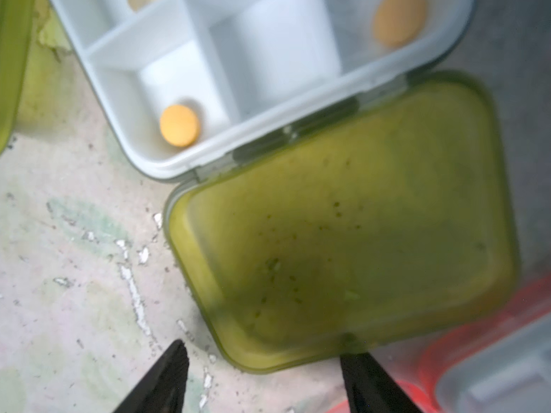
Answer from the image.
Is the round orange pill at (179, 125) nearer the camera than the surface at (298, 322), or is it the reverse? The round orange pill at (179, 125).
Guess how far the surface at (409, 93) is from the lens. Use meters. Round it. Approx. 0.07 meters.
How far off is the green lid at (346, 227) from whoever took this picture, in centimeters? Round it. Approx. 8 centimeters.
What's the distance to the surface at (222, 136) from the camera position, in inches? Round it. Approx. 3 inches.
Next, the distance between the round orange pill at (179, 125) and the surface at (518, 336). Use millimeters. Approx. 129 millimeters.
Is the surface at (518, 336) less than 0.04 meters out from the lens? No.
